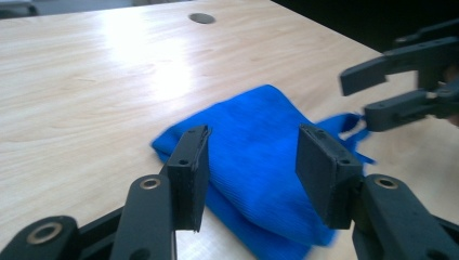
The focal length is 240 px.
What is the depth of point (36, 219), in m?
0.154
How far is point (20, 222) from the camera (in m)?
0.151
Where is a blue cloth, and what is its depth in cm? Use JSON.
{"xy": [257, 199], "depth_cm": 15.9}
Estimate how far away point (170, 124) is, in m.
0.234
